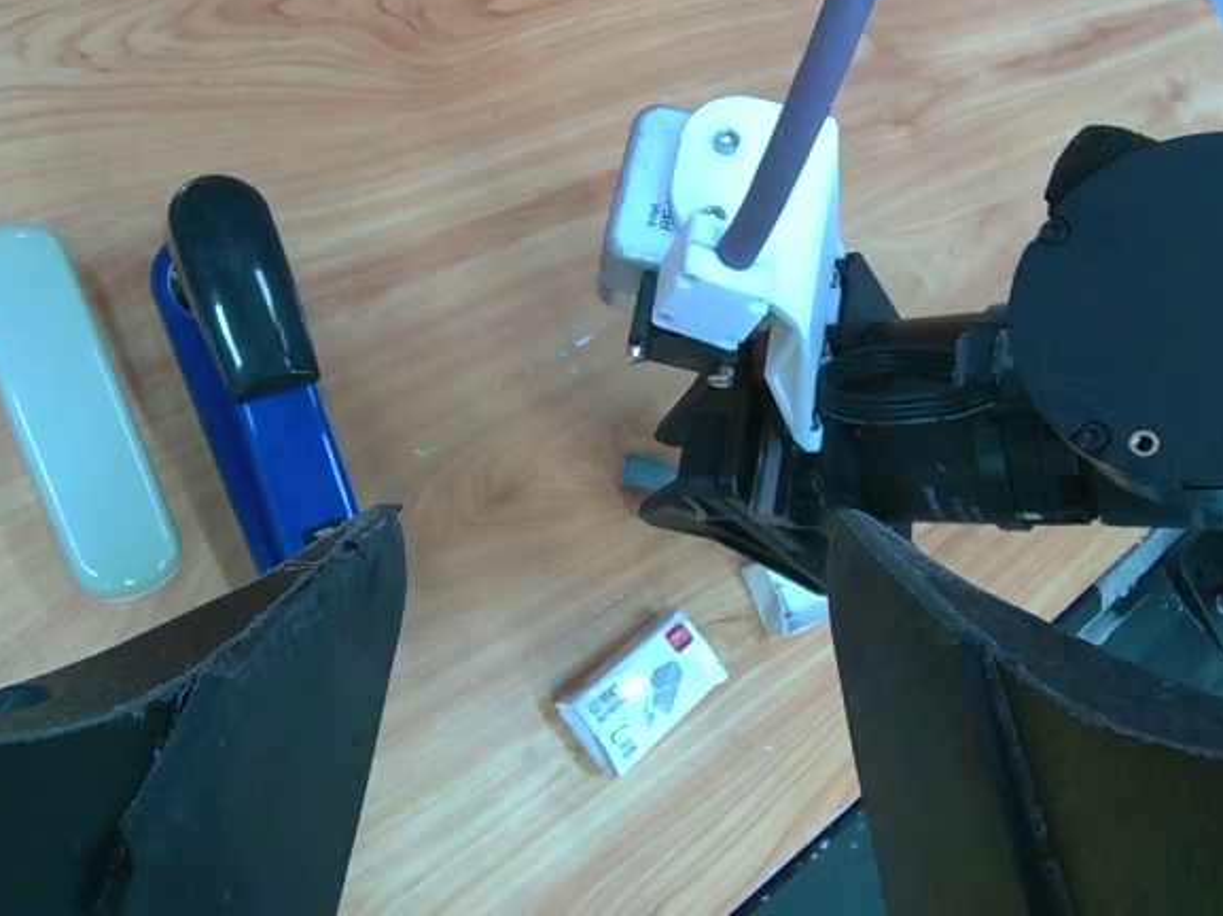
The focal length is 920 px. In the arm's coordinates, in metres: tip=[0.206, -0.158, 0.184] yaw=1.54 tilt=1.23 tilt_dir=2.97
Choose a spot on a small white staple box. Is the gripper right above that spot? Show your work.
Small white staple box: pixel (634, 698)
Going straight down, the gripper lands at: (404, 618)
Offset right in the image ≈ 0.078 m
Offset up in the image ≈ -0.025 m
Image right, in the arm's axes = (cos(yaw), sin(yaw)) = (cos(1.54), sin(1.54)) = (0.031, 1.000)
Image up, in the arm's axes = (-sin(yaw), cos(yaw)) = (-1.000, 0.031)
Move = offset right * image right + offset up * image up = 0.078 * (0.031, 1.000) + (-0.025) * (-1.000, 0.031) = (0.027, 0.077) m
Goal = tip + move = (0.206, -0.158) + (0.027, 0.077) = (0.233, -0.081) m
Length of the move = sqrt(0.027^2 + 0.077^2) = 0.082 m
Lined up (within 0.02 m)? 0.082 >= 0.02, so no
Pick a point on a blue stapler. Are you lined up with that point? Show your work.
Blue stapler: pixel (221, 280)
Going straight down, the gripper lands at: (404, 618)
Offset right in the image ≈ -0.069 m
Offset up in the image ≈ 0.081 m
Image right, in the arm's axes = (cos(yaw), sin(yaw)) = (cos(1.54), sin(1.54)) = (0.031, 1.000)
Image up, in the arm's axes = (-sin(yaw), cos(yaw)) = (-1.000, 0.031)
Move = offset right * image right + offset up * image up = -0.069 * (0.031, 1.000) + 0.081 * (-1.000, 0.031) = (-0.083, -0.066) m
Goal = tip + move = (0.206, -0.158) + (-0.083, -0.066) = (0.123, -0.224) m
Length of the move = sqrt((-0.083)^2 + (-0.066)^2) = 0.106 m
Lined up (within 0.02 m)? 0.106 >= 0.02, so no
